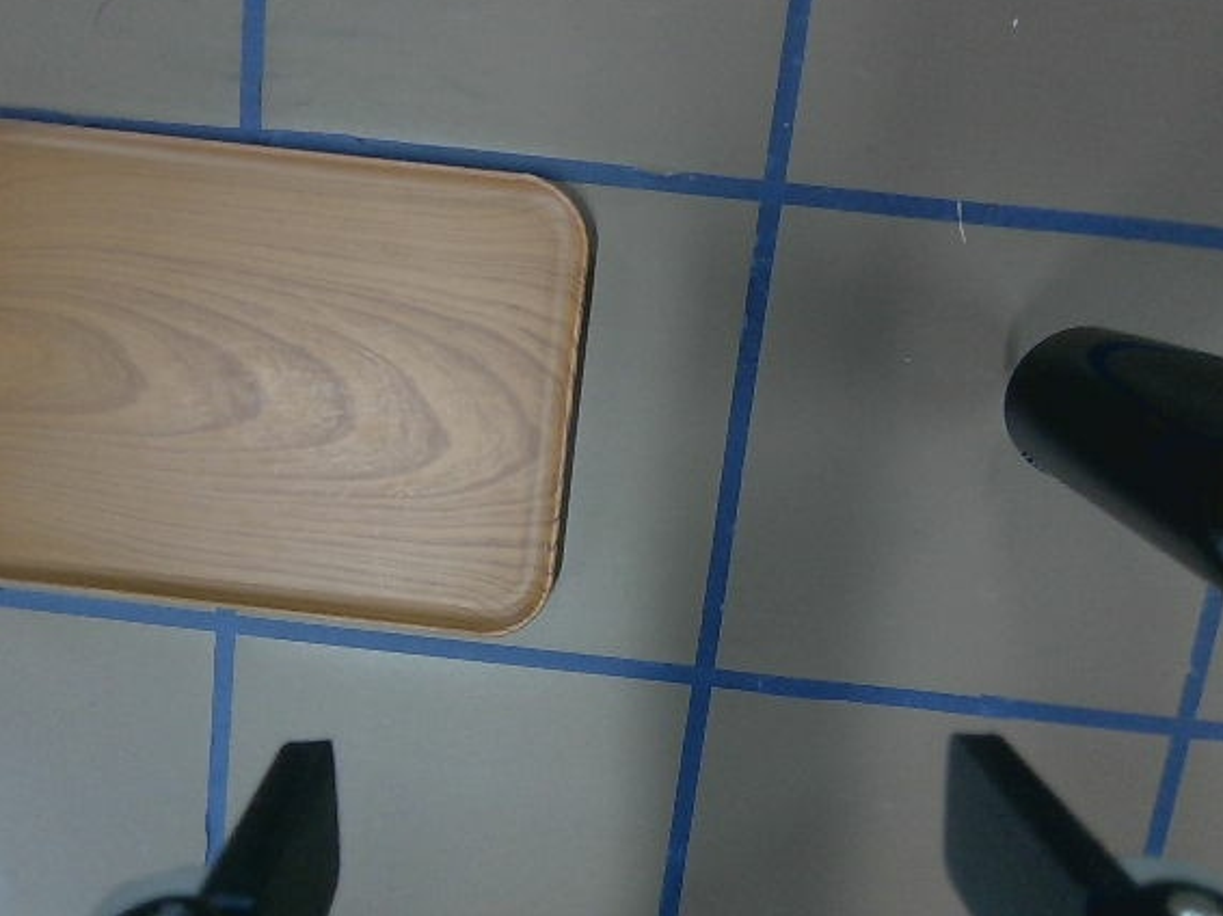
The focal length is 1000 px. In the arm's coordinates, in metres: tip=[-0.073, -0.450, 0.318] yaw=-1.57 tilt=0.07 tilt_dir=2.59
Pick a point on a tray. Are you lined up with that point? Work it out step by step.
Tray: pixel (251, 379)
Where the gripper would land: (609, 408)
Error right in the image ≈ -0.172 m
Error up in the image ≈ 0.015 m
Image right, in the arm's axes = (cos(yaw), sin(yaw)) = (cos(-1.57), sin(-1.57)) = (0.001, -1.000)
Image up, in the arm's axes = (-sin(yaw), cos(yaw)) = (1.000, 0.001)
Move = error right × image right + error up × image up = -0.172 × (0.001, -1.000) + 0.015 × (1.000, 0.001) = (0.015, 0.172) m
Target = tip + move = (-0.073, -0.450) + (0.015, 0.172) = (-0.058, -0.278) m
Distance to move = √(0.015² + 0.172²) = 0.173 m
Lined up (within 0.02 m)? 0.173 ≥ 0.02, so no
